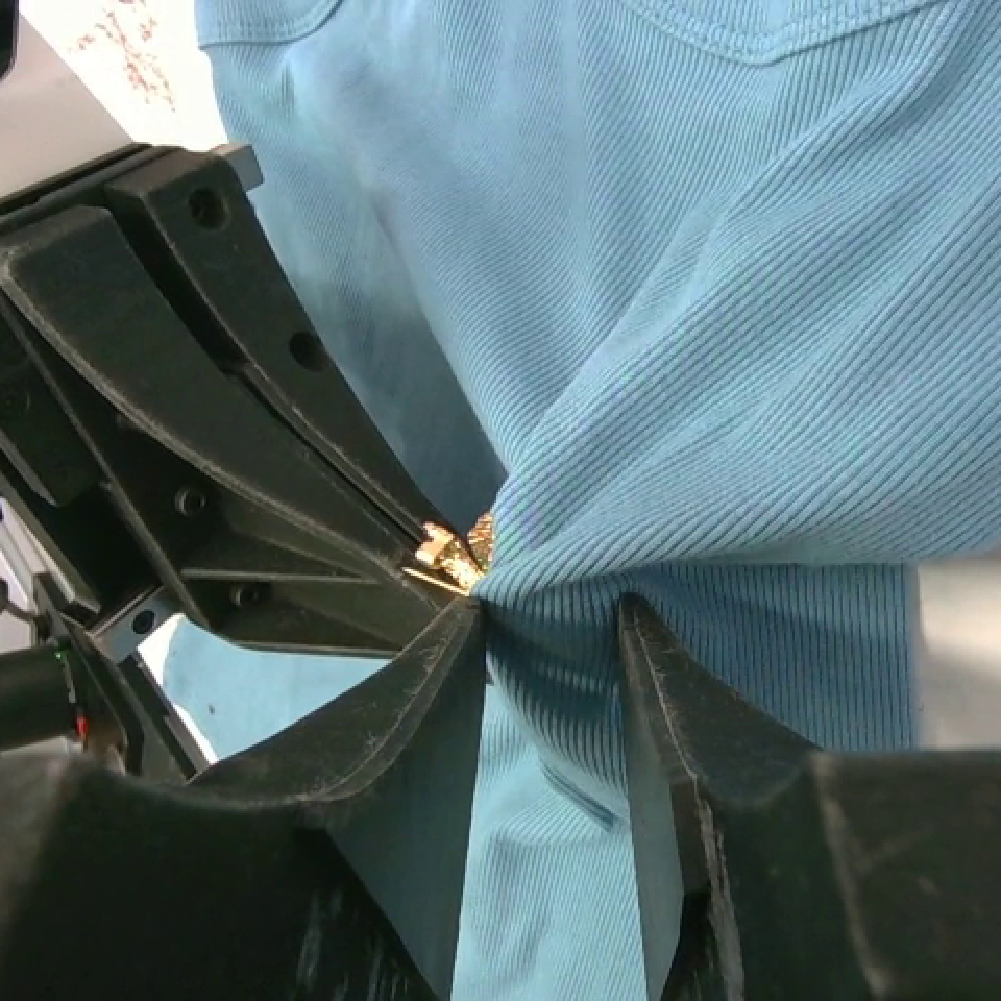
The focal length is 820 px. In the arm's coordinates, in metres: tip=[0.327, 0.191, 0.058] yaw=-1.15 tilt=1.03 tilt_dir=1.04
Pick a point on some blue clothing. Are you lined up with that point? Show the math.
Blue clothing: pixel (783, 297)
Going straight down, the gripper lands at: (550, 613)
Offset right in the picture ~ 0.038 m
Offset up in the picture ~ 0.054 m
Picture right, in the arm's axes = (cos(yaw), sin(yaw)) = (cos(-1.15), sin(-1.15)) = (0.408, -0.913)
Picture up, in the arm's axes = (-sin(yaw), cos(yaw)) = (0.913, 0.408)
Move = offset right * picture right + offset up * picture up = 0.038 * (0.408, -0.913) + 0.054 * (0.913, 0.408) = (0.065, -0.013) m
Target = tip + move = (0.327, 0.191) + (0.065, -0.013) = (0.392, 0.178) m
Length of the move = sqrt(0.065**2 + (-0.013)**2) = 0.066 m
Lined up (within 0.02 m)? 0.066 >= 0.02, so no
